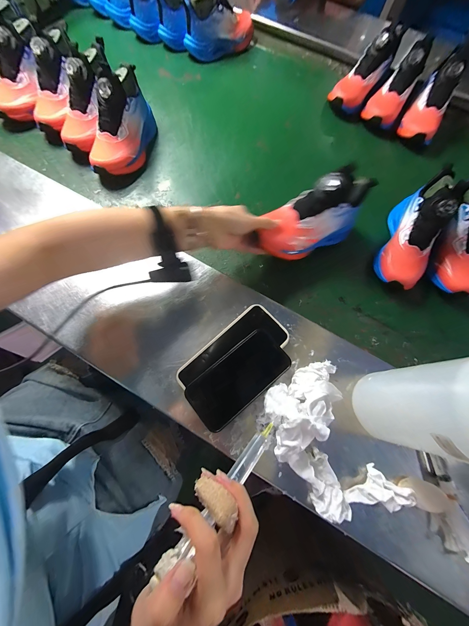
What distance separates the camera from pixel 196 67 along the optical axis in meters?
0.652

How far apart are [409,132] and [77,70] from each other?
749mm

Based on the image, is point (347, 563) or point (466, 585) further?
point (347, 563)

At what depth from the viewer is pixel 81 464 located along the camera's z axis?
14.11 inches

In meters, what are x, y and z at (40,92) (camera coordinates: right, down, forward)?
(-0.423, -0.479, 0.512)

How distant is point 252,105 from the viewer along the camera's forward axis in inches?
24.28

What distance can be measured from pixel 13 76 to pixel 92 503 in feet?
2.829

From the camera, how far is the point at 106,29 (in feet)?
2.242

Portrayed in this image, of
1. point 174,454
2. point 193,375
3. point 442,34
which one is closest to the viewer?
point 193,375

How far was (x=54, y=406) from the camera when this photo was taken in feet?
1.369

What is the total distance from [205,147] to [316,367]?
0.541 metres

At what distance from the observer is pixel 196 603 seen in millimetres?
173

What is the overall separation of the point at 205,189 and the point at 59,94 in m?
0.375

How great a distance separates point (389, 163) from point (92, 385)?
2.783ft

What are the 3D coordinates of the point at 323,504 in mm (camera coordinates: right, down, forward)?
(111, 239, 294)

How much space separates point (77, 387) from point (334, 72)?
105.0cm

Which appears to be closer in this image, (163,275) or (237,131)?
(163,275)

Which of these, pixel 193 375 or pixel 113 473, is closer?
pixel 193 375

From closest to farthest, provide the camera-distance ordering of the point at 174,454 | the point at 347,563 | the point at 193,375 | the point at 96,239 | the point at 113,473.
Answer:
the point at 96,239 < the point at 193,375 < the point at 113,473 < the point at 174,454 < the point at 347,563

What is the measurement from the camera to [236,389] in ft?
1.089

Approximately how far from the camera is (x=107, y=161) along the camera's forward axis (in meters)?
0.470

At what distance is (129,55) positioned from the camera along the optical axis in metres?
0.636

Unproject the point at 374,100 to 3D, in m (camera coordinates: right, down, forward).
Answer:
(0.352, -0.533, 0.593)
